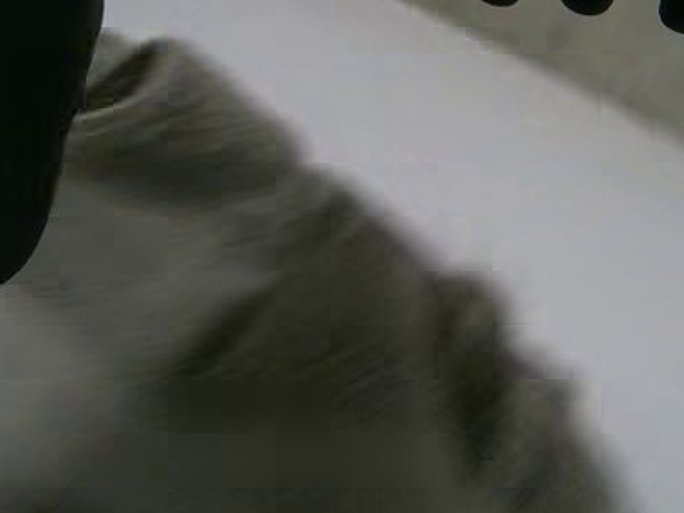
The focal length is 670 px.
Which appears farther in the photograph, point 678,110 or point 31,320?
point 678,110

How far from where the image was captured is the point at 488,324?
0.318 meters

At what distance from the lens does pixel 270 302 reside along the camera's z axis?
282 mm

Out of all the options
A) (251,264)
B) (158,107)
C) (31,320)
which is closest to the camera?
(31,320)

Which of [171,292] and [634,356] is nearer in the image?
[171,292]

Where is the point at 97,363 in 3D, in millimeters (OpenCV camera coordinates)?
(-84, 36, 235)

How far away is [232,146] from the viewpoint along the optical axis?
363 mm

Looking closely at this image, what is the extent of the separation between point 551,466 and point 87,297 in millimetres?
190

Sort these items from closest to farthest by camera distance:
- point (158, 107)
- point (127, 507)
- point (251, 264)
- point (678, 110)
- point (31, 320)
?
point (127, 507) → point (31, 320) → point (251, 264) → point (158, 107) → point (678, 110)

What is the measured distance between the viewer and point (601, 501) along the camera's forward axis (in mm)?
256

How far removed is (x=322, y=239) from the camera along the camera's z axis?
326 millimetres

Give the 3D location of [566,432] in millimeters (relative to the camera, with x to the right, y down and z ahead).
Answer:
(95, 75, 279)

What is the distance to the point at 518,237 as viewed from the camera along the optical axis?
1.278 ft

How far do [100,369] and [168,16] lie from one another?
1.006 feet

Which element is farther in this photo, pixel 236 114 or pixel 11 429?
pixel 236 114

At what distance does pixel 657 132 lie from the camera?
662 millimetres

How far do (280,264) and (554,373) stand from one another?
13.6 centimetres

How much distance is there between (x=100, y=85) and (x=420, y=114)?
21.9 cm

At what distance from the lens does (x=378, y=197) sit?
371 millimetres

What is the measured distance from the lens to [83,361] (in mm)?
234

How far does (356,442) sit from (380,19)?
48.1 cm

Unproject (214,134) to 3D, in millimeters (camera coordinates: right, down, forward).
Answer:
(-69, -66, 365)

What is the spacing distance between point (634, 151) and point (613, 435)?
37.9 cm
